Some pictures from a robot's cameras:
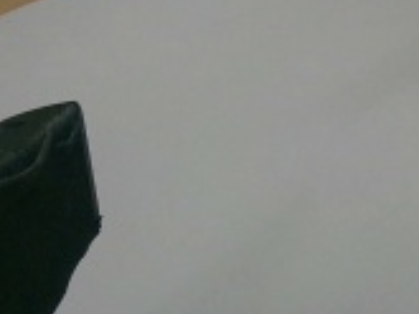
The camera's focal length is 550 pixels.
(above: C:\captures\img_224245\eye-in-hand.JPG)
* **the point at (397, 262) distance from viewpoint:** 0.186m
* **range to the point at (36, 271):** 0.079m
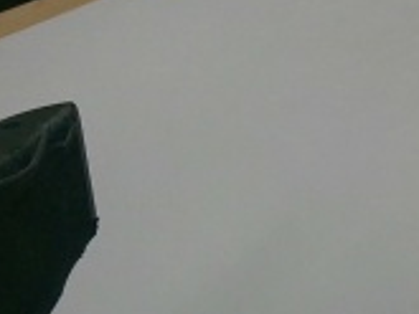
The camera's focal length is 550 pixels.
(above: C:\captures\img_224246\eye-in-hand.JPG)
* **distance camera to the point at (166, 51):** 0.354m
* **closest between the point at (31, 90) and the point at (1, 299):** the point at (1, 299)
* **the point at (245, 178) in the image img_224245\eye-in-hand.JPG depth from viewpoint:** 0.234m
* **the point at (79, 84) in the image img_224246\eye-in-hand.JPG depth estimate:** 0.339m
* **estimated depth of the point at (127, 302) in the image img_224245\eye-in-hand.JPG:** 0.200m
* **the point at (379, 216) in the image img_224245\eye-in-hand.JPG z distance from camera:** 0.202m
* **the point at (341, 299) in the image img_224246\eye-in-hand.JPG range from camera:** 0.188m
